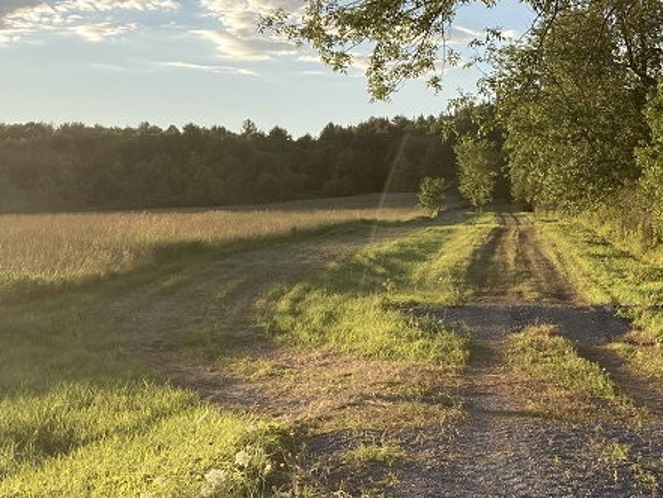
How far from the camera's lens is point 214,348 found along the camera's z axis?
40.9ft

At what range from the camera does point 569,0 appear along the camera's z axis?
1233 centimetres

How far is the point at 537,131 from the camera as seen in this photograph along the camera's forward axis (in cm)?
2321

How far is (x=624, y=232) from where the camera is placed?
29.6m

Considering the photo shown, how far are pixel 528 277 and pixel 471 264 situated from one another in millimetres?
3381

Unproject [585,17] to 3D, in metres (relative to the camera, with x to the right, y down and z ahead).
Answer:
(4.65, -4.21, 14.84)

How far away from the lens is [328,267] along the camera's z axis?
23.8m

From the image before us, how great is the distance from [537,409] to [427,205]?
51164mm

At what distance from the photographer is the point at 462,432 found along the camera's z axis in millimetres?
7191

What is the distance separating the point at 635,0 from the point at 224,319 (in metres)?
8.89

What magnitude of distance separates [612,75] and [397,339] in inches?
443

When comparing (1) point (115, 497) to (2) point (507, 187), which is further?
(2) point (507, 187)

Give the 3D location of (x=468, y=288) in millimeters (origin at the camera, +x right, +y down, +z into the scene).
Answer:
(3020, 859, 17870)

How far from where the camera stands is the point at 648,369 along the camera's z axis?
9617 millimetres

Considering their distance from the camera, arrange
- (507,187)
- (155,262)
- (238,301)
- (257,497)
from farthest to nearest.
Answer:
(507,187)
(155,262)
(238,301)
(257,497)

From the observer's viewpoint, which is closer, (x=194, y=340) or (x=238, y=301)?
(x=194, y=340)

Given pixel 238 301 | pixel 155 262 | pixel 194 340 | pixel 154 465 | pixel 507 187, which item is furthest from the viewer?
pixel 507 187

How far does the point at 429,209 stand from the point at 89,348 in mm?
48848

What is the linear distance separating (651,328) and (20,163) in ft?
264

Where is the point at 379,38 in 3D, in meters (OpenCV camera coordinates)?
(0.75, -3.04, 12.26)

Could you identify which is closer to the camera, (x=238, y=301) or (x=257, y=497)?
(x=257, y=497)

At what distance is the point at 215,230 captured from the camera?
3271cm

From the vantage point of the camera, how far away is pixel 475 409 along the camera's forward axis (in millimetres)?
7980
